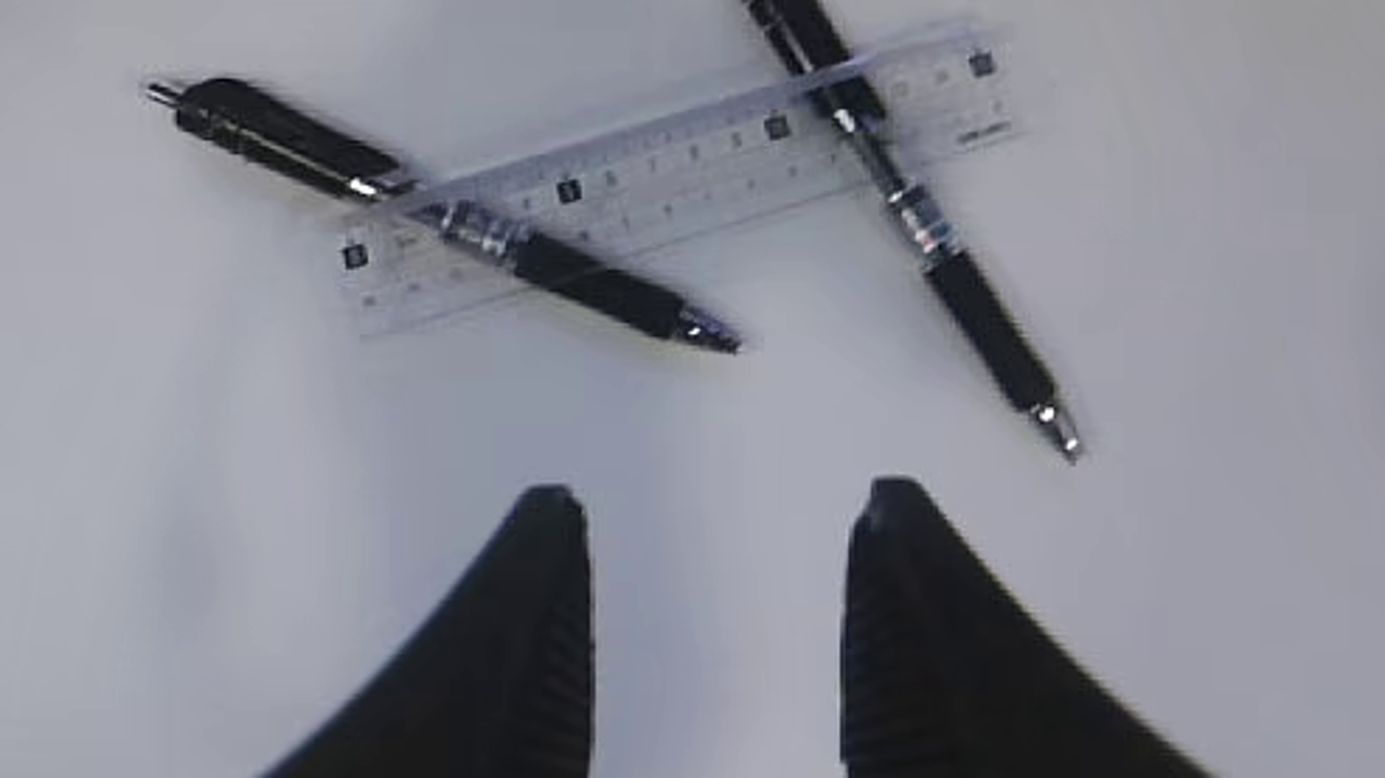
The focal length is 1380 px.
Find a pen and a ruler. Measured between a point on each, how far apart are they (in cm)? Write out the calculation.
Pen: at (228, 113), depth: about 31.4 cm
Ruler: at (714, 164), depth: about 31.2 cm
Offset across the image: about 11.1 cm
Depth offset = 31.4 - 31.2 = 0.2 cm
Straight-line distance = sqrt(offset across the image^2 + depth offset^2) = sqrt(11.1^2 + 0.2^2) = 11.1 cm
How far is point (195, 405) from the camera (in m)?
0.315
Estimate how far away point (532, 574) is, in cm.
9.8
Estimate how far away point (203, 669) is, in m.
0.308
